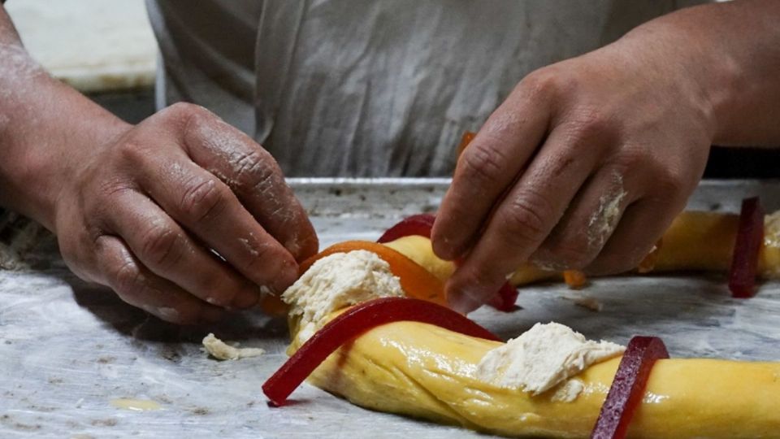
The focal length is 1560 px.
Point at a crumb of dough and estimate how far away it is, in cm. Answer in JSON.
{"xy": [543, 358], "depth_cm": 69.9}
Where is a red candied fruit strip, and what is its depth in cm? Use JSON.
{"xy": [357, 328], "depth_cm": 73.8}
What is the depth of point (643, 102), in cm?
76.6
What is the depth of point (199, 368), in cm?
76.5
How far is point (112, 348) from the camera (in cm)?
78.8
